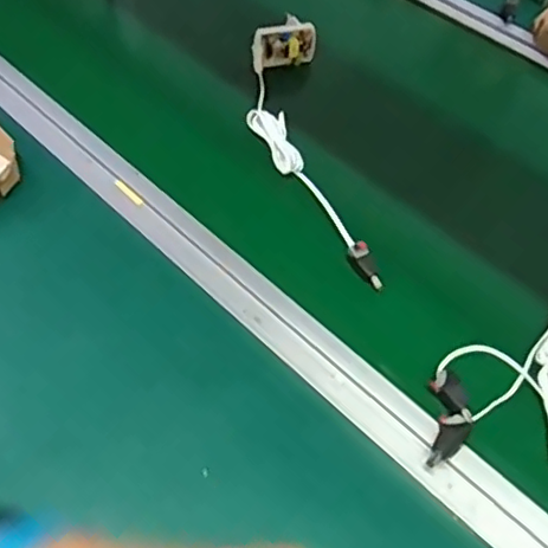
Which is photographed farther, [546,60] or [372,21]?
[372,21]

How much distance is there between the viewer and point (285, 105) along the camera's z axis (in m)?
1.064

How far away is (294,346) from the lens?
0.485 meters

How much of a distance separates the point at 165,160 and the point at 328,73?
0.904 feet

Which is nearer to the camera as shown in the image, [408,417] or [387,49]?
[408,417]

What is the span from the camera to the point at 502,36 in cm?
76.4

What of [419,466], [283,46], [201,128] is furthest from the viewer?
[201,128]

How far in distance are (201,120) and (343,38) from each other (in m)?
0.240

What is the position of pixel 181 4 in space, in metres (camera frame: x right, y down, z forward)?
(-0.143, -0.417, 1.069)

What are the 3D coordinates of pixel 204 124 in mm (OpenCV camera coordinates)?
(-97, -208, 971)

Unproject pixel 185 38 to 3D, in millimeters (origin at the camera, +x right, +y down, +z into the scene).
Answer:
(-138, -366, 1079)

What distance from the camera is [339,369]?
19.10 inches

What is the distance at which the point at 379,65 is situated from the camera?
1.018 m

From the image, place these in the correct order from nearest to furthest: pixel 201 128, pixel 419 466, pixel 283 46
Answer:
pixel 419 466 < pixel 283 46 < pixel 201 128

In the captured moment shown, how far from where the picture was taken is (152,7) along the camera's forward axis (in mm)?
1094

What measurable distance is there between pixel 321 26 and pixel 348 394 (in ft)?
2.265

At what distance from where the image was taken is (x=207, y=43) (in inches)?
41.91

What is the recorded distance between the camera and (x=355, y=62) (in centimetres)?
102.3

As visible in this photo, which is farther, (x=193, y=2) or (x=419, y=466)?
(x=193, y=2)

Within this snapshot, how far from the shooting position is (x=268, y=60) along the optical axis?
688 millimetres

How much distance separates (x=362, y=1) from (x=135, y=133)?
37.2 centimetres

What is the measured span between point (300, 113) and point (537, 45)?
16.36 inches

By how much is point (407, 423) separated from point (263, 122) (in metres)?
0.294
